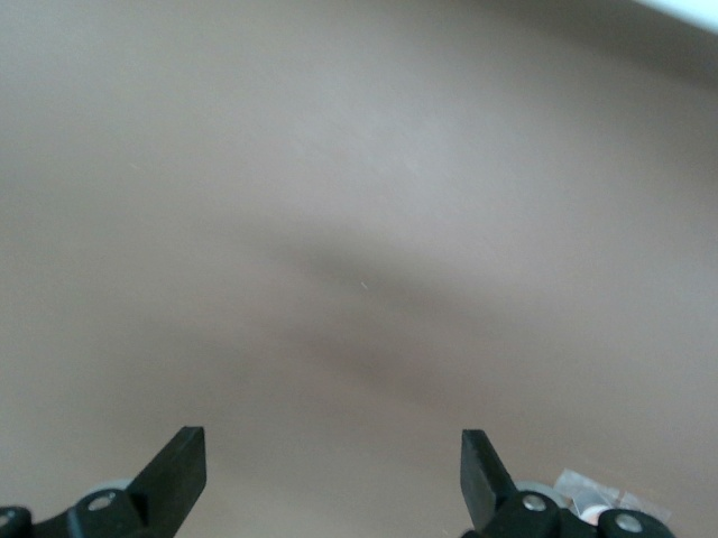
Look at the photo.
**how far point (278, 147) from point (564, 421)
[cm] Tell me briefly.**
roughly 42.9 cm

**Find the depth of point (665, 16). [cm] Tell me briefly.**
40.3 cm from the camera.

**How far is point (514, 455) from me, looking through this camera in cm? Tell me briefly.**
Depth: 48.8 cm.

**what is distance of point (278, 147) to the camera
[cm] Tell me briefly.**
Close to 44.9 cm.

**What distance is point (477, 254) from the camera at in cm? Tell me briefly.**
45.3 cm.

**Depth reading at point (564, 421) in cm? Tell me briefly.**
Looks like 47.7 cm.

**What distance is point (654, 261) from the camera at in cm? Tell me briefly.**
I'd estimate 44.2 cm.

